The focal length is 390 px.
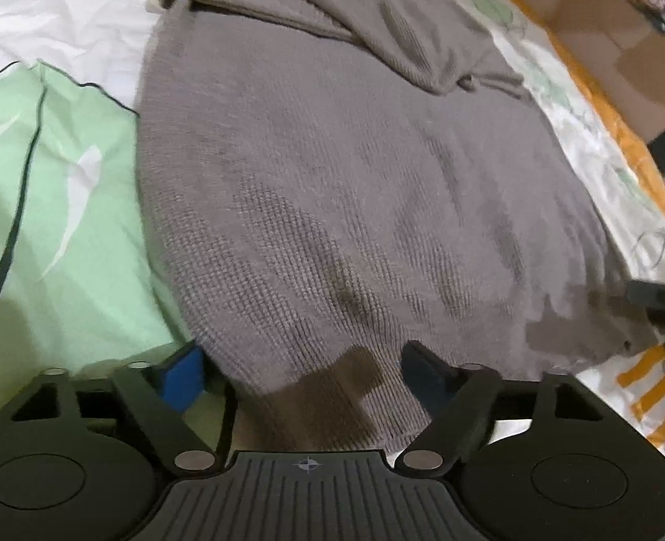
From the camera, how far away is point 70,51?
6.73 inches

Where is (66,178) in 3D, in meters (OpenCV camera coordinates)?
(-0.119, -0.041, 0.140)

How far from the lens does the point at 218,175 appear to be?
0.17 metres

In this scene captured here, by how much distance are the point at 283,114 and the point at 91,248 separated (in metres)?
0.13

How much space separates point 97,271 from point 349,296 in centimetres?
10.4

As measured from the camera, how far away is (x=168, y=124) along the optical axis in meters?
0.16

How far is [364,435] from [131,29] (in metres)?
0.28

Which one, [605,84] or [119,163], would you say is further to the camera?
[605,84]

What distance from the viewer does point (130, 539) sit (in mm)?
39

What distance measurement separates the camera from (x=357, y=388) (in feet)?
0.47

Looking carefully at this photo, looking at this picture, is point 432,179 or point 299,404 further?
point 432,179

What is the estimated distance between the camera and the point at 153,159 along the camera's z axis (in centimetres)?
15.1

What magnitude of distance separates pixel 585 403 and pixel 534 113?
423mm

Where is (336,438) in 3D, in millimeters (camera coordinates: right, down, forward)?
(2, 62, 133)

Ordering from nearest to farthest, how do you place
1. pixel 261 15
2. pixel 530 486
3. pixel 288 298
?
1. pixel 530 486
2. pixel 288 298
3. pixel 261 15

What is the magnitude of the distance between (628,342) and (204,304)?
0.34 metres

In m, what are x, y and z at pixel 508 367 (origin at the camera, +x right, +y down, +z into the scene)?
(0.103, 0.057, 0.204)

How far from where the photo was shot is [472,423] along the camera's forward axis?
0.07 meters

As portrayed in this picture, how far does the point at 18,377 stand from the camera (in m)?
0.10

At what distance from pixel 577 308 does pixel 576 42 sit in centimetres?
94.0

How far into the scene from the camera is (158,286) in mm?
137

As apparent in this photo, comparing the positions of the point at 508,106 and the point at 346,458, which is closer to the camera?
the point at 346,458

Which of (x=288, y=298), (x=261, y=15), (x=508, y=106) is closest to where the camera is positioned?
(x=288, y=298)
